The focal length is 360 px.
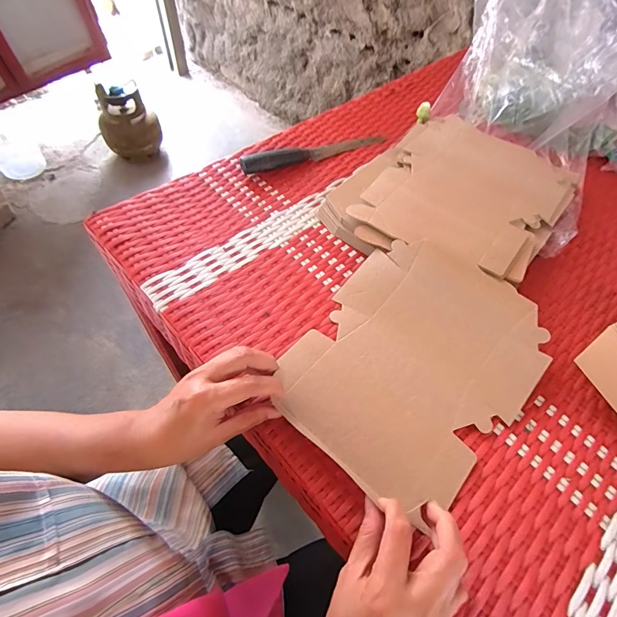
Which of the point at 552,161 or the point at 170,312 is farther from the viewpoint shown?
the point at 552,161

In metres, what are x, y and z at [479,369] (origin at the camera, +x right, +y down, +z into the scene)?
(0.175, 0.063, 0.369)

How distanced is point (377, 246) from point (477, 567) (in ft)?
1.056

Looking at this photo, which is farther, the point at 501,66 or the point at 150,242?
the point at 501,66

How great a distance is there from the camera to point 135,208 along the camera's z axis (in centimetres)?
47.2

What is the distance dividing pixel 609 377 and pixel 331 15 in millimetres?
1668

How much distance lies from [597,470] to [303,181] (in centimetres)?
47.7

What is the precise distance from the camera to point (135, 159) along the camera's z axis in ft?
5.220

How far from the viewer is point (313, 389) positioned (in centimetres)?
35.5

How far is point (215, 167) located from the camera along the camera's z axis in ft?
1.733

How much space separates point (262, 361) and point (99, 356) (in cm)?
105.2

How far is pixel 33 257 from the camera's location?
1.357 m

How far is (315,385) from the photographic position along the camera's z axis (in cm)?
35.8

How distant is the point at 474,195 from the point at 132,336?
1099 mm

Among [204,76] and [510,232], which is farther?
[204,76]

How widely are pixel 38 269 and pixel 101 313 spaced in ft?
1.121

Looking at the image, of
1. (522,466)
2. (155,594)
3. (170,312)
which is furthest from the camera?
(170,312)

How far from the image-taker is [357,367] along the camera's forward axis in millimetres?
372

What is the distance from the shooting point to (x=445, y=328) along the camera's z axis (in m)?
0.394

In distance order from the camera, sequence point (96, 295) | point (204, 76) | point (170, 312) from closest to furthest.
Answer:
point (170, 312) → point (96, 295) → point (204, 76)

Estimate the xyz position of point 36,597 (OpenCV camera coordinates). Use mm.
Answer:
(-156, 166, 208)

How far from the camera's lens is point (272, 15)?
5.327 ft

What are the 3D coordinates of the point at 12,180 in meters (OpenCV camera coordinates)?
(-1.246, -0.539, 1.522)
